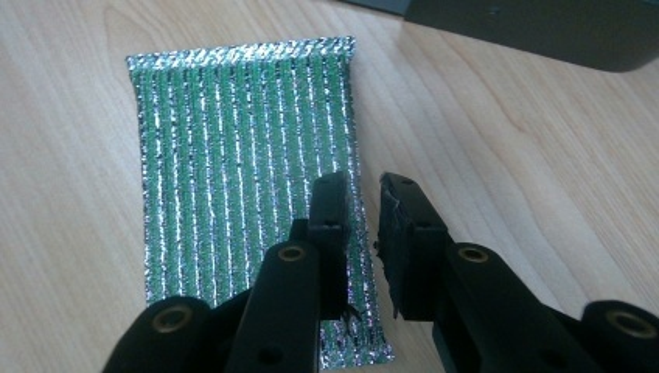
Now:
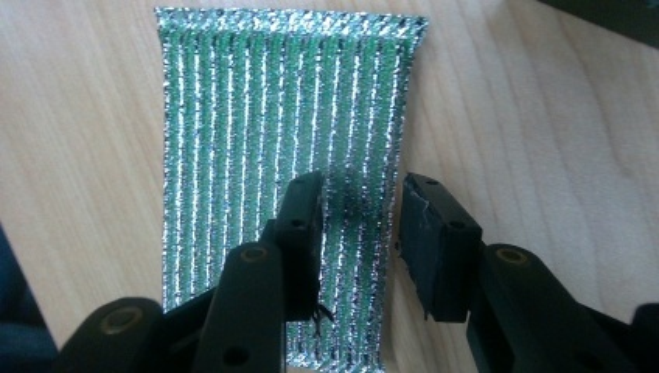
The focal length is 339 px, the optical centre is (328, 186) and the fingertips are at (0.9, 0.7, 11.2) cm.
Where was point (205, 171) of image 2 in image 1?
[186, 185]
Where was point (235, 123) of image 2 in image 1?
[211, 137]
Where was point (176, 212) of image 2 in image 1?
[159, 230]
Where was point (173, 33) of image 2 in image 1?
[145, 73]
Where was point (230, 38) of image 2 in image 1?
[199, 69]
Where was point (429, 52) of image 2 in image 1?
[359, 68]
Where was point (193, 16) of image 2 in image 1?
[162, 58]
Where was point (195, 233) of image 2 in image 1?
[180, 249]
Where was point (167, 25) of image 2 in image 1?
[138, 68]
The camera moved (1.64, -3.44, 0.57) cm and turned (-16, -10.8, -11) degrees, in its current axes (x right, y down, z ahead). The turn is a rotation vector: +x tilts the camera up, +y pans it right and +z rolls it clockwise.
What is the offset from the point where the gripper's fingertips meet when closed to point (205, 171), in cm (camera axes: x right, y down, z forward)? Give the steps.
Match in image 1: (186, 185)
Lens distortion: small
With the camera's turn undone = (186, 185) rotated by (16, 10.8, 11) degrees = (263, 70)
Parallax in y = 70 − 171 = -101 px
Pixels from centre = 70 − 186 = -116 px
Depth = (focal length × move down − pixels from centre × move ahead) ÷ parallax = (339 × (-3.44) − (-116) × 0.57) ÷ (-101) = (-1166.16 − (-66.12)) ÷ (-101) = -1100.04 ÷ (-101) = 10.9 cm
Right of the camera = (x − centre x) × depth ÷ focal length = (205 − 328) × 10.9 ÷ 339 = -4.0 cm
Down from the camera = (y − centre y) × depth ÷ focal length = (171 − 186) × 10.9 ÷ 339 = -0.5 cm
Offset = (right, down, depth) − fingertips = (-4.0, -0.5, 10.9) − (0.9, 0.7, 11.2) = (-4.9, -1.2, -0.3) cm
Would closing now pinch that exact spot? maybe
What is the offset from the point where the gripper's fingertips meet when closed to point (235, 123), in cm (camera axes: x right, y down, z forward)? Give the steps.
Match in image 1: (211, 137)
Lens distortion: small
With the camera's turn undone = (211, 137) rotated by (16, 10.8, 11) degrees = (293, 21)
Parallax in y = 21 − 123 = -102 px
Pixels from centre = 21 − 186 = -165 px
Depth = (focal length × move down − pixels from centre × move ahead) ÷ parallax = (339 × (-3.44) − (-165) × 0.57) ÷ (-102) = (-1166.16 − (-94.05)) ÷ (-102) = -1072.11 ÷ (-102) = 10.5 cm
Right of the camera = (x − centre x) × depth ÷ focal length = (235 − 328) × 10.5 ÷ 339 = -2.9 cm
Down from the camera = (y − centre y) × depth ÷ focal length = (123 − 186) × 10.5 ÷ 339 = -2.0 cm
Offset = (right, down, depth) − fingertips = (-2.9, -2.0, 10.5) − (0.9, 0.7, 11.2) = (-3.8, -2.7, -0.7) cm
Would closing now pinch that exact spot? no
